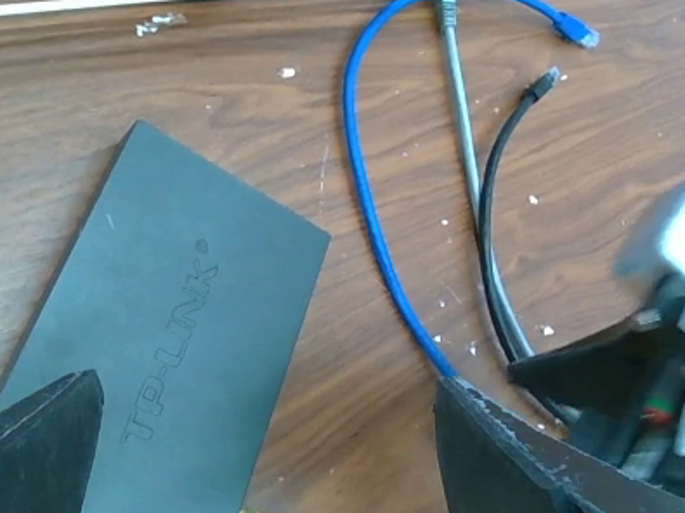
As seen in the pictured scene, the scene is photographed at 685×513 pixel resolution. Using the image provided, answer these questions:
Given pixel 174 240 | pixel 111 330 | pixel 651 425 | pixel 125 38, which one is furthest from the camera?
pixel 125 38

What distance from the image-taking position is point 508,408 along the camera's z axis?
1.258 ft

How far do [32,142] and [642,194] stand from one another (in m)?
0.42

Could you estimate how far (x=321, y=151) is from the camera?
1.146 feet

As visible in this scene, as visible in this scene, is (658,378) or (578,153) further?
(578,153)

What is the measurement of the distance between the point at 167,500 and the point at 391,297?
15.9 cm

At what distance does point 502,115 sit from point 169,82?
223mm

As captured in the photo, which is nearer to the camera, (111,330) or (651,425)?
(651,425)

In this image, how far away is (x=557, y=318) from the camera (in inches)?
16.72

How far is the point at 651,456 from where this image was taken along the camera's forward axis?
217 mm

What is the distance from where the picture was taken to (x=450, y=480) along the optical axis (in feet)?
0.43

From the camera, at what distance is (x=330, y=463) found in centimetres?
31.0

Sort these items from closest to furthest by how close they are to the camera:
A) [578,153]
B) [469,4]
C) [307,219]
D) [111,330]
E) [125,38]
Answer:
[111,330], [125,38], [307,219], [469,4], [578,153]

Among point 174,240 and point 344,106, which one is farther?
point 344,106

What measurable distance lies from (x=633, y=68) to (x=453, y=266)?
0.28m

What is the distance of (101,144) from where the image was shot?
283 millimetres

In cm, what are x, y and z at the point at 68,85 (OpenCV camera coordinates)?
(-11.6, -7.2, 28.0)

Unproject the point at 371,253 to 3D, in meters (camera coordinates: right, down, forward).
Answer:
(0.015, -0.001, 0.352)

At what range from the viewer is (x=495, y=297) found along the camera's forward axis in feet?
1.25

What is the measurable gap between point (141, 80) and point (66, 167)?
0.06 m

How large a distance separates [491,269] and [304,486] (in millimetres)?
164

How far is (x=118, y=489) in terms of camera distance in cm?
23.1

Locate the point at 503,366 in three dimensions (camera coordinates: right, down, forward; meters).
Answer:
(0.091, 0.063, 0.388)
